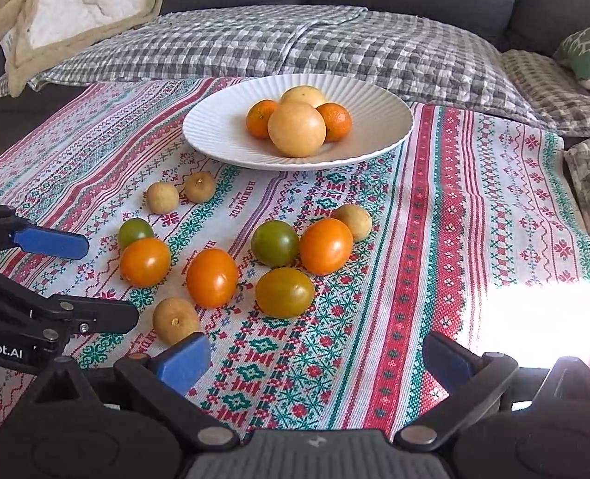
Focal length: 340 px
Need the farther of the spot at pixel column 82, row 291 and the spot at pixel column 529, row 322 from the camera. -> I'd go with the spot at pixel column 82, row 291.
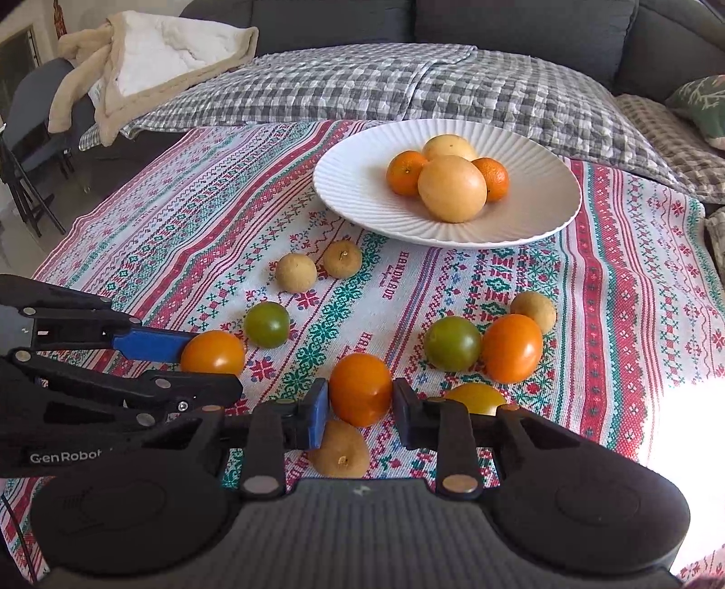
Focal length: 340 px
Need the farther of the spot at pixel column 346, row 341 and the spot at pixel column 88, row 196 from the camera. -> I'd go with the spot at pixel column 88, row 196.
